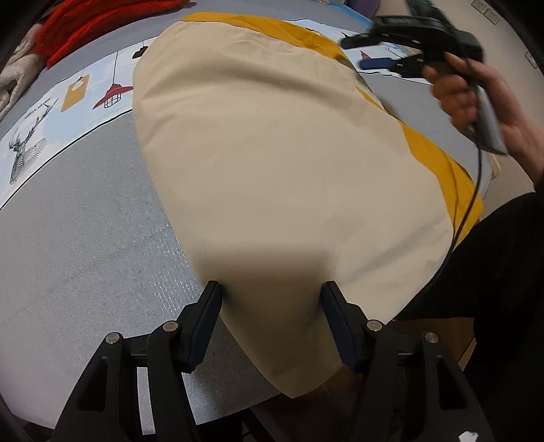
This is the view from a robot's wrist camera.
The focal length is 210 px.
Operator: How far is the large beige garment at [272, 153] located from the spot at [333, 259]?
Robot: About 0.085 meters, straight-line.
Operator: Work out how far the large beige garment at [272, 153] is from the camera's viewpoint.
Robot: The depth is 0.143 meters.
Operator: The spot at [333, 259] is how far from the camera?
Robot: It's roughly 0.134 meters from the lens.
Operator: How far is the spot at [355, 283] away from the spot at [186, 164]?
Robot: Around 0.148 meters, point to point.
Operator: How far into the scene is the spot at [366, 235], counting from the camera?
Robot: It's 0.144 meters away.
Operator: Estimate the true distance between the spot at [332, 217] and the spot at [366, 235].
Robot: The distance is about 0.031 meters.
